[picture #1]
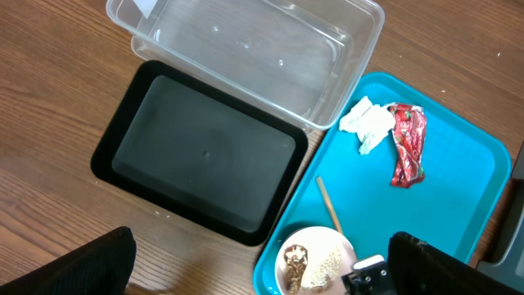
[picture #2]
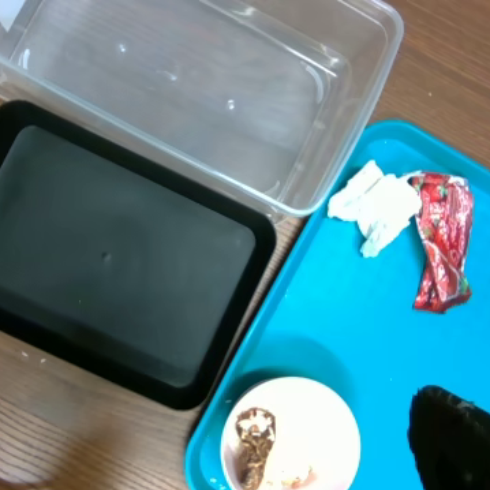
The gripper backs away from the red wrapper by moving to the left.
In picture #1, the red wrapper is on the right.
